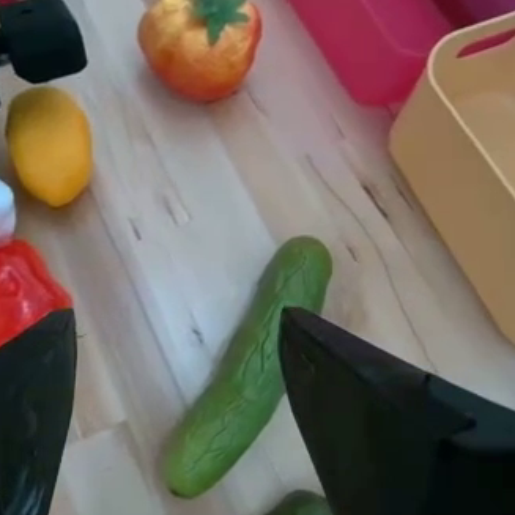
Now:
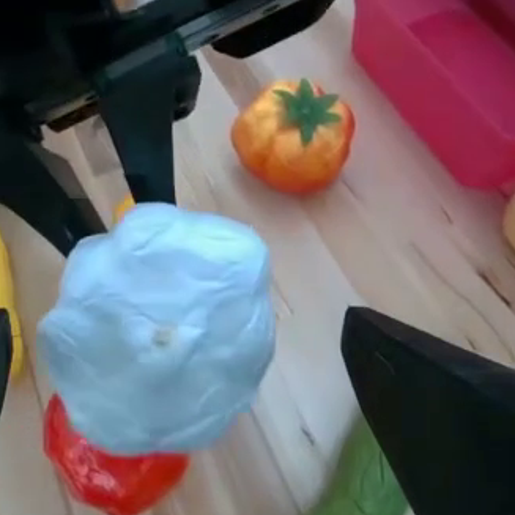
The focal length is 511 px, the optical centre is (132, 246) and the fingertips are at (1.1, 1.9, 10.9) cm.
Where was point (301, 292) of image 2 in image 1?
[201, 199]
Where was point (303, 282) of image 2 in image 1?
[203, 190]
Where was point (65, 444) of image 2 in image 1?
out of view
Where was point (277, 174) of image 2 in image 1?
[183, 73]
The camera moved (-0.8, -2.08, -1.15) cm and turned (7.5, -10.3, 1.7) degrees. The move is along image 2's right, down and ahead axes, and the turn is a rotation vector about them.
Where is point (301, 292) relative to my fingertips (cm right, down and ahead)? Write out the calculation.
In image 1: (201, 199)
Lens distortion: small
Without the rotation = (201, 199) rotated by (-7.5, 10.3, -1.7) degrees = (297, 262)
Shift in y = 262 − 292 = -30 px
Pixels from centre = 262 − 246 = 16 px
Depth = (focal length × move down − pixels from centre × move ahead) / shift = (511 × (-2.08) − 16 × (-1.15)) / (-30) = (-1062.88 − (-18.4)) / (-30) = -1044.48 / (-30) = 34.8 cm
Right of the camera = (x − centre x) × depth / focal length = (301 − 132) × 34.8 / 511 = 11.5 cm
Down from the camera = (y − centre y) × depth / focal length = (292 − 246) × 34.8 / 511 = 3.1 cm
From the fingertips = (right, down, depth) − fingertips = (11.5, 3.1, 34.8) − (1.1, 1.9, 10.9) = (10.4, 1.2, 23.9) cm
Between the fingers? no
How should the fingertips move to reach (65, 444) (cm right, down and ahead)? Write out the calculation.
In image 1: out of view, so can't triangulate
Depth ≈ 26.3 cm
Right of the camera = (x − centre x) × depth / focal length = (65 − 132) × 26.3 / 511 = -3.4 cm
Down from the camera = (y − centre y) × depth / focal length = (444 − 246) × 26.3 / 511 = 10.2 cm
From the fingertips = (right, down, depth) − fingertips = (-3.4, 10.2, 26.3) − (1.1, 1.9, 10.9) = (-4.5, 8.3, 15.4) cm
Between the fingers? no
